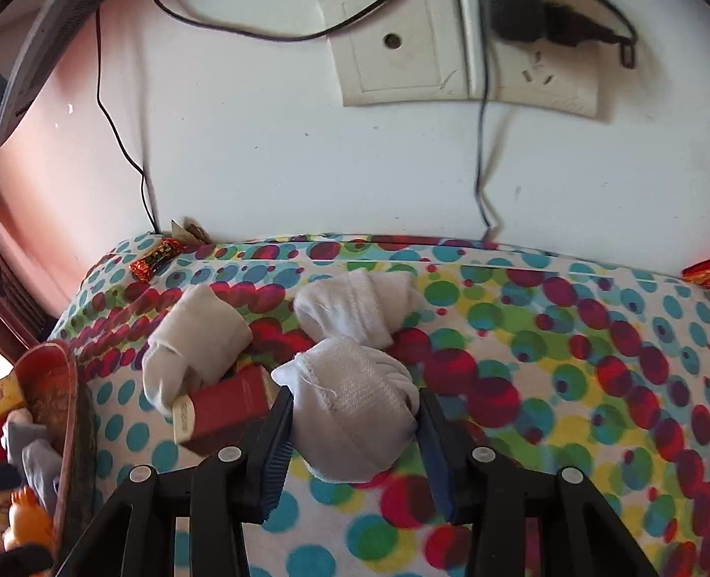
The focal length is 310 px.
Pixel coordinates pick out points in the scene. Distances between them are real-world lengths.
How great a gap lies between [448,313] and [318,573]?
6.44 inches

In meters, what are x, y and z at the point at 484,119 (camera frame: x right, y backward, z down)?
(0.081, -0.165, -0.109)

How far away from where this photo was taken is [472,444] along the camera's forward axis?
0.078 meters

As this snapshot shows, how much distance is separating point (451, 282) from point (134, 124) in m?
0.343

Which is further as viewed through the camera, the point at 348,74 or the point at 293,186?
the point at 293,186

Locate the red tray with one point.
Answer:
[48,381]

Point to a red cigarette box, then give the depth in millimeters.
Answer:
(226, 410), 137 millimeters

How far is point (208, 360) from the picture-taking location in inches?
6.50

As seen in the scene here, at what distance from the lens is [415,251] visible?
0.234 meters

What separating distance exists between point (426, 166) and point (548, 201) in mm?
91

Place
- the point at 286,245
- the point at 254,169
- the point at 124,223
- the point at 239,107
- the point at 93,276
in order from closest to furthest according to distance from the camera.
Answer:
1. the point at 239,107
2. the point at 254,169
3. the point at 286,245
4. the point at 93,276
5. the point at 124,223

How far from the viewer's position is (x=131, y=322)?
250 mm

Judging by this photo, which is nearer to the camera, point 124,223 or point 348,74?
point 348,74

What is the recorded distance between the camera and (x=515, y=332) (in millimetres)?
167

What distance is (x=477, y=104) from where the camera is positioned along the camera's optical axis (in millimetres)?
158

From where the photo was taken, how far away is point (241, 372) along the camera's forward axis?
18.7 centimetres

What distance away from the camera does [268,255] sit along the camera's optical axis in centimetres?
27.3

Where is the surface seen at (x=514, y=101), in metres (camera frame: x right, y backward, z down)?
(0.094, -0.144, -0.114)

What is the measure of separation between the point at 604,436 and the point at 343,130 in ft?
0.816
